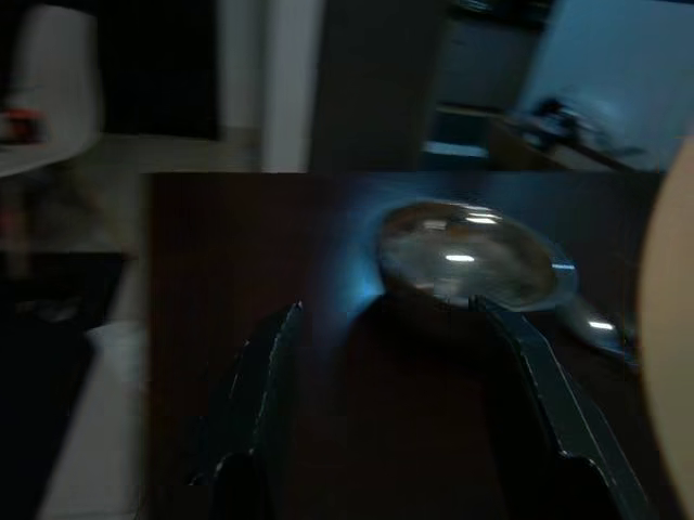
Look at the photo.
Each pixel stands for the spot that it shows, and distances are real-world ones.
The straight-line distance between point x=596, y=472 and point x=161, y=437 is 25.2 centimeters.
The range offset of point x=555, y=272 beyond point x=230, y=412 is 29.5 centimeters.
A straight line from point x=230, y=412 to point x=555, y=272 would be 35.1 centimeters long.
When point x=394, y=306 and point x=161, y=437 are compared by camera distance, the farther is point x=394, y=306.
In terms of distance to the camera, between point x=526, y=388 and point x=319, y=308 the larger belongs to point x=319, y=308.
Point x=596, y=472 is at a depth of 6.3 centimeters.
